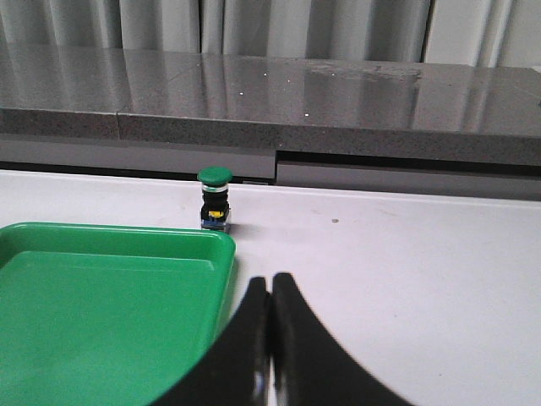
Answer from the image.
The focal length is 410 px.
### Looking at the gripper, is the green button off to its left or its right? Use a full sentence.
In this image, the green button sits on the gripper's left.

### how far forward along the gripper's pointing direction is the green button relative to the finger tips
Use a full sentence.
For the fingertips to be even with the green button, the arm must advance 13.4 inches.

